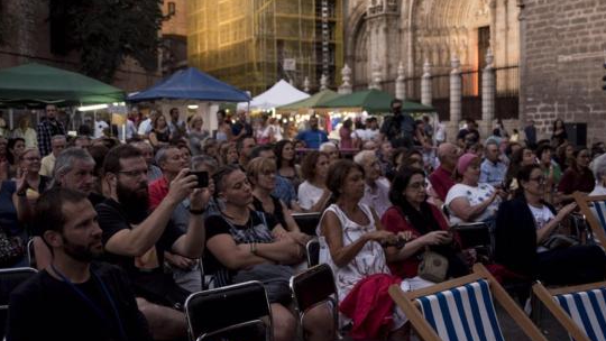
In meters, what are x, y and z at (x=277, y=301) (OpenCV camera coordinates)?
(-0.16, 0.85, 4.58)

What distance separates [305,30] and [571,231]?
31736mm

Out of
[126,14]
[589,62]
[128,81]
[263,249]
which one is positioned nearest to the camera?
[263,249]

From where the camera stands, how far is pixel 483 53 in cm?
3157

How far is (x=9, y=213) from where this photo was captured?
5900 millimetres

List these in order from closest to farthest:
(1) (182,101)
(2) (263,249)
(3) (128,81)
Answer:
(2) (263,249) < (1) (182,101) < (3) (128,81)

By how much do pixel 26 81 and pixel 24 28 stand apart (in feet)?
48.9

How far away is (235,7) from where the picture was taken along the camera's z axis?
39.7 meters

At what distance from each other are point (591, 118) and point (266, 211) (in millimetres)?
17850

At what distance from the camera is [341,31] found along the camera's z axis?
3889 centimetres

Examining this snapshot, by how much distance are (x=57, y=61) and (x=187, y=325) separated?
2628cm

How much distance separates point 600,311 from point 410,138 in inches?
353

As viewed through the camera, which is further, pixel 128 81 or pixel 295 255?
pixel 128 81

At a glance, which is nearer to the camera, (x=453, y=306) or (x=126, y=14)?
(x=453, y=306)

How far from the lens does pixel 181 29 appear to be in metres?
58.7

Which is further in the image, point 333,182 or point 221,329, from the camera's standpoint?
point 333,182

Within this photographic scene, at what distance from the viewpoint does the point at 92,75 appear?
2673 centimetres

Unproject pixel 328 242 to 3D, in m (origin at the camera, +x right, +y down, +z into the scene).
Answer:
(0.18, 0.52, 5.02)

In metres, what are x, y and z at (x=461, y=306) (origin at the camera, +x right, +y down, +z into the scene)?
(0.82, 0.71, 3.65)

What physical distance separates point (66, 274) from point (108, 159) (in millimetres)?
1532

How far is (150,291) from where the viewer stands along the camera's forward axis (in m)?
4.27

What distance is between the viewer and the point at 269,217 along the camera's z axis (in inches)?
222

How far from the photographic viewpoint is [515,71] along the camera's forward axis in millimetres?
25287
